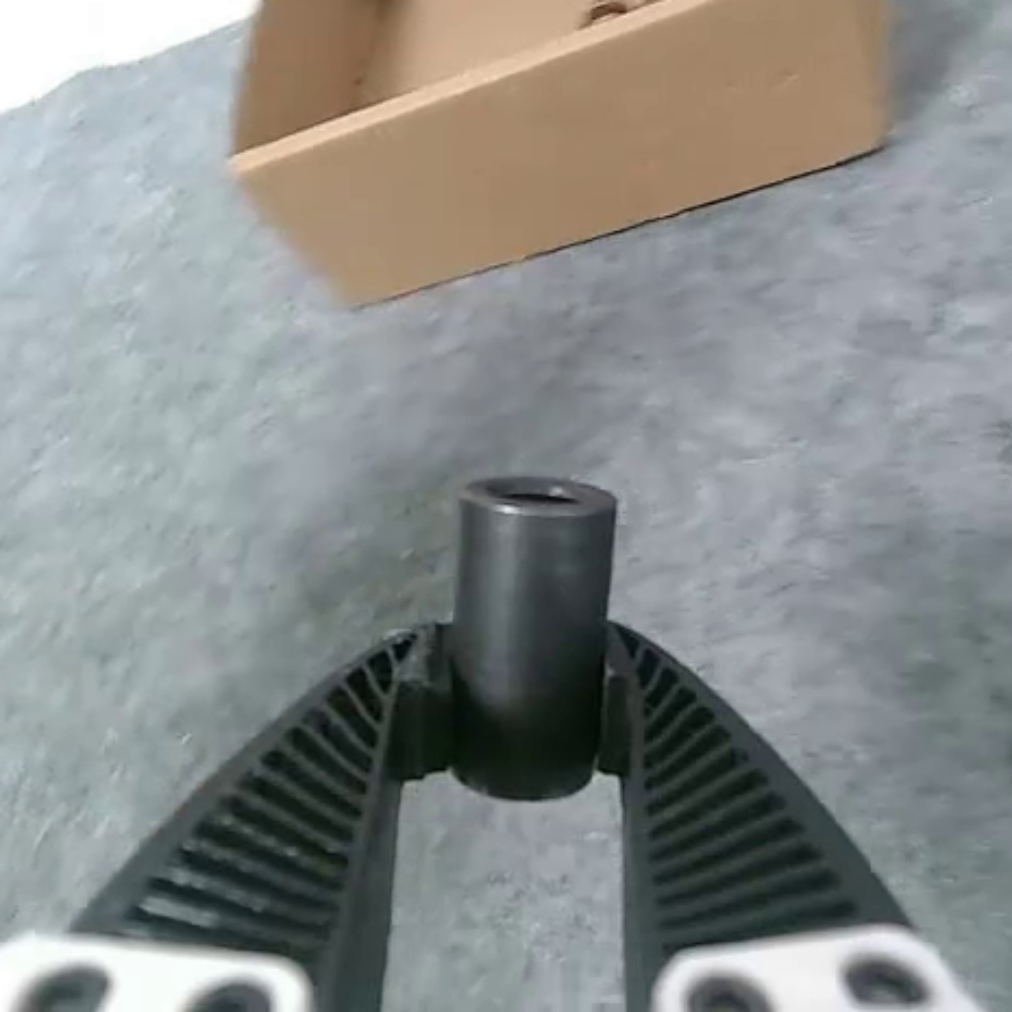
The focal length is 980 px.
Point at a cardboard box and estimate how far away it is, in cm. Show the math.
Position in the image: (438, 129)
Endpoints: (236, 134), (884, 134)
Size in pixels = 884 - 236 = 648 px
Physical size ~ 19.8 cm
Depth = focal length * physical size / size in pixels = 980 * 19.8 / 648 = 29.9 cm
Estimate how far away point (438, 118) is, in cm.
27.3
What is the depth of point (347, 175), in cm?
29.1
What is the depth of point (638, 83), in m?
0.265
